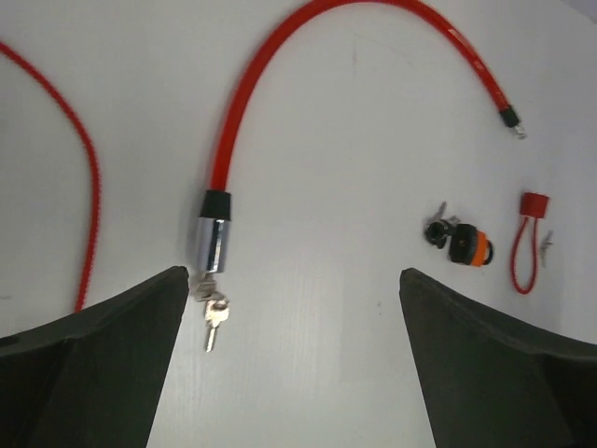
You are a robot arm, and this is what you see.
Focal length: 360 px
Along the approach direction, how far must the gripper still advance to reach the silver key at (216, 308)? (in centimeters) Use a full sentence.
The axial distance from the jaws to the silver key at (216, 308) is 5.3 cm.
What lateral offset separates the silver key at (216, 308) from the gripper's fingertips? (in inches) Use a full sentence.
Laterally, the silver key at (216, 308) lies away from the gripper tips by 2.4 in to the left.
